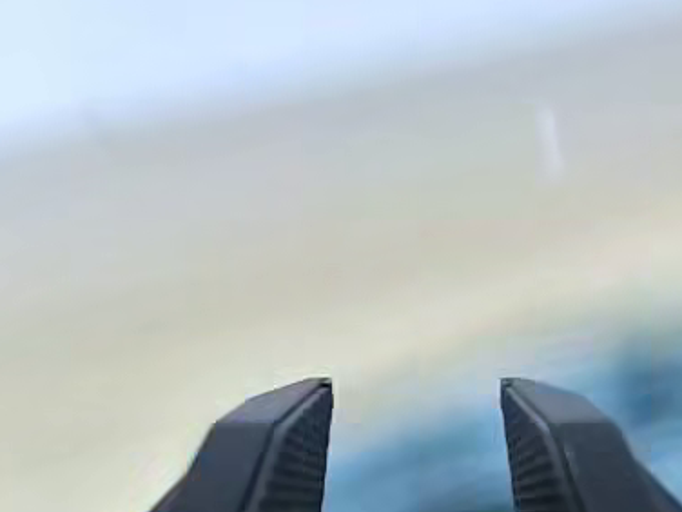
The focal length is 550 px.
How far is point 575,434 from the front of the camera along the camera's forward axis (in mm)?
66

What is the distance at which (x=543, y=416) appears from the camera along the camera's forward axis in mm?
71

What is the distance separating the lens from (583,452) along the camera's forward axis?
63 millimetres

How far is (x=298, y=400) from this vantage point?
0.082m
